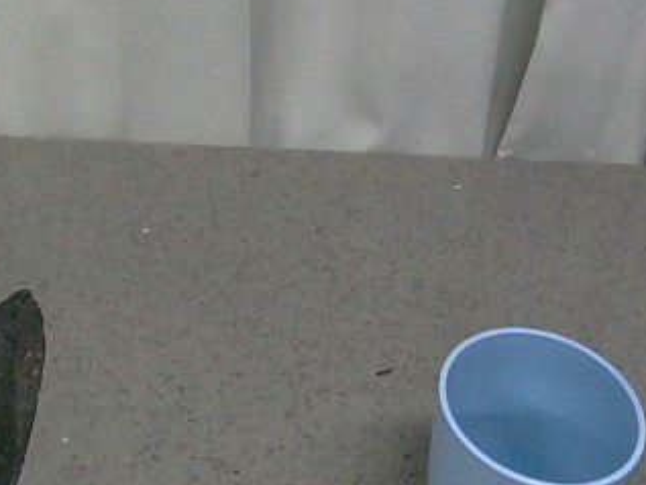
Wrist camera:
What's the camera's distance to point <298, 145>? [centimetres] 65.3
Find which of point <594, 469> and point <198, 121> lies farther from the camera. point <198, 121>
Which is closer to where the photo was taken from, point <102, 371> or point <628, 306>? point <102, 371>
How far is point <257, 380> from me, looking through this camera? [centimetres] 45.7
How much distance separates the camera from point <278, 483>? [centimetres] 40.7
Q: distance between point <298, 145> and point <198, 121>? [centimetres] 8.2
